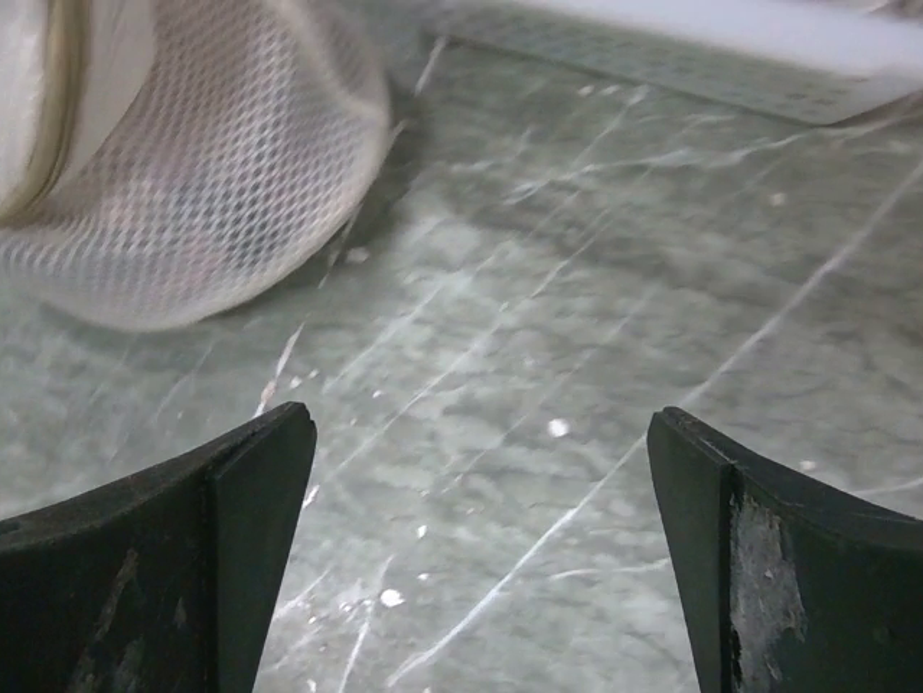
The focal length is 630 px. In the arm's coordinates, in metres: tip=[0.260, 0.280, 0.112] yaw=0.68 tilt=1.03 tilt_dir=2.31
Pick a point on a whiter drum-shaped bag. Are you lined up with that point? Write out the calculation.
Whiter drum-shaped bag: pixel (13, 75)
Spot straight below the gripper: (513, 432)
Gap right in the picture ≈ -0.119 m
Gap up in the picture ≈ 0.088 m
Picture right, in the arm's axes = (cos(yaw), sin(yaw)) = (cos(0.68), sin(0.68)) = (0.778, 0.629)
Picture up, in the arm's axes = (-sin(yaw), cos(yaw)) = (-0.629, 0.778)
Move = gap right · picture right + gap up · picture up = -0.119 · (0.778, 0.629) + 0.088 · (-0.629, 0.778) = (-0.148, -0.006) m
Goal = tip + move = (0.260, 0.280) + (-0.148, -0.006) = (0.112, 0.274) m
Distance to move = √((-0.148)² + (-0.006)²) = 0.148 m
Lined up (within 0.02 m)? 0.148 ≥ 0.02, so no
